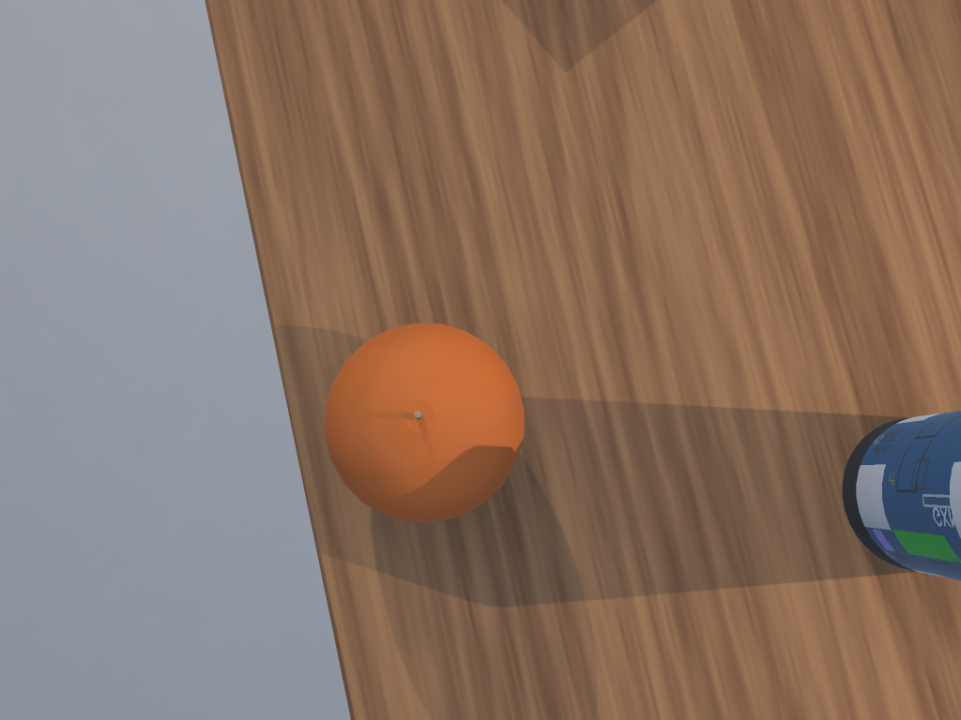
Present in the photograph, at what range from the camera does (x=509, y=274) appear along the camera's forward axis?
40.3 cm

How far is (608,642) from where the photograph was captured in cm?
38.3

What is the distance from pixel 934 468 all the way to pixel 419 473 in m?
0.177

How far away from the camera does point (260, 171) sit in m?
0.409

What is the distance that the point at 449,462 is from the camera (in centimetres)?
32.5

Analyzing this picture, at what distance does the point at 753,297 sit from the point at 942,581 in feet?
0.469

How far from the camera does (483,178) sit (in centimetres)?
40.9

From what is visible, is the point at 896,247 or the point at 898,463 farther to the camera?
the point at 896,247

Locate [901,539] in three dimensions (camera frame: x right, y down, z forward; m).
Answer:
(0.159, 0.068, 0.346)

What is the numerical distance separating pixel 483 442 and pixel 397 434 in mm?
31

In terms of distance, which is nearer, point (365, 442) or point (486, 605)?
point (365, 442)

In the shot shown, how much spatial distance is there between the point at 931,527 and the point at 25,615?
129.9 cm

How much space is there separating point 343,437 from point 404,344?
4.0cm

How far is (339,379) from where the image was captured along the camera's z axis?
1.130 feet

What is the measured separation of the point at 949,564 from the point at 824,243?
0.490 ft

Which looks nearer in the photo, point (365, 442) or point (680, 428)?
point (365, 442)

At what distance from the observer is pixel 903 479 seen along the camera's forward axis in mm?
336

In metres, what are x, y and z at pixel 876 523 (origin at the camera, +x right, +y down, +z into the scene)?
(0.156, 0.065, 0.363)

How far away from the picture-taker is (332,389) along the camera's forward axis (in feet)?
1.136

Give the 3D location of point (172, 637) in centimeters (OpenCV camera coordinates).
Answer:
(-43.4, 39.1, 129.4)

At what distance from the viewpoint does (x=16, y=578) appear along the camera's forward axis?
4.277ft
